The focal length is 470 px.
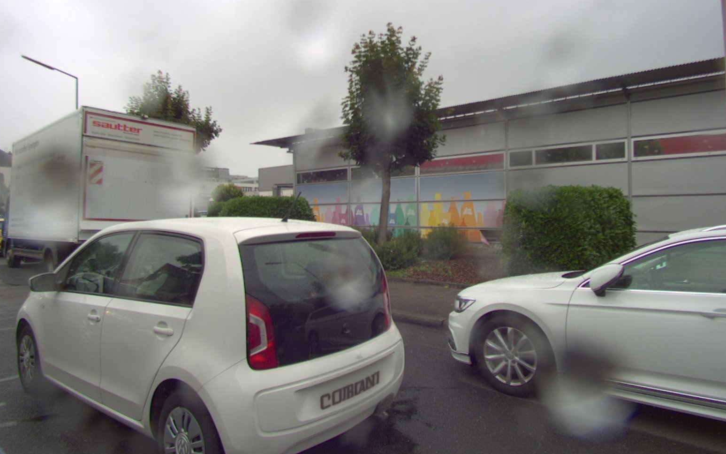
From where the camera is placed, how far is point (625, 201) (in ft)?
32.1

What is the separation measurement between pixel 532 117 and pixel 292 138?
10700 millimetres

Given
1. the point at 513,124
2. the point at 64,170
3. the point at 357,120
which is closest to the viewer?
the point at 64,170

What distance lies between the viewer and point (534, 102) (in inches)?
608

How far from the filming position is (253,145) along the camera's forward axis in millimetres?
23560

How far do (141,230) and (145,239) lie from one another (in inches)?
3.0

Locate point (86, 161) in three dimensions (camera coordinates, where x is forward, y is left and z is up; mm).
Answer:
(9389, 5704, 1306)

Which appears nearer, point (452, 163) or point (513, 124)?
point (513, 124)

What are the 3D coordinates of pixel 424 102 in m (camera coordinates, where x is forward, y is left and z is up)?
(12.29, -1.61, 3.21)

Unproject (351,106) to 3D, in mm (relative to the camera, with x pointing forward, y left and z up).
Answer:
(12882, 314, 3269)

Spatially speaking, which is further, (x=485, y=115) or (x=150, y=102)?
(x=150, y=102)

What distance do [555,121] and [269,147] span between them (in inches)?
574

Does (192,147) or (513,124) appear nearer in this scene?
(192,147)

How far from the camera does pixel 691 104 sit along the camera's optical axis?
12.9m

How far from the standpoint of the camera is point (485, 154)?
55.5 feet

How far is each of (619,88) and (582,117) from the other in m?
1.27

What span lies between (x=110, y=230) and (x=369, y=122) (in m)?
9.73

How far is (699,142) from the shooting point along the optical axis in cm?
1289

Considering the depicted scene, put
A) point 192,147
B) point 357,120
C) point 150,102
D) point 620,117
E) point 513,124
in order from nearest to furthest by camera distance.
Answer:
point 192,147, point 357,120, point 620,117, point 513,124, point 150,102

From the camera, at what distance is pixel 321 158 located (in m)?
22.4

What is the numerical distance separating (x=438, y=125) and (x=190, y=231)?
11.4 m

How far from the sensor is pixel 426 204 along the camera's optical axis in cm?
1861

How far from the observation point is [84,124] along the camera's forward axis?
936cm
